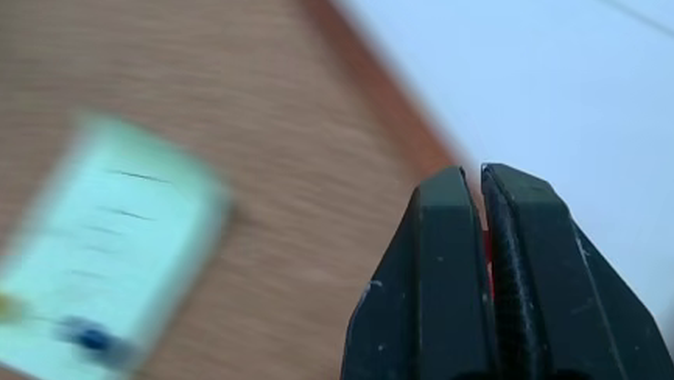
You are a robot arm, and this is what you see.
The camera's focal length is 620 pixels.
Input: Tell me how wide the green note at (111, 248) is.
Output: about 0.076 metres
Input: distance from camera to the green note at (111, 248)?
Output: about 0.178 metres
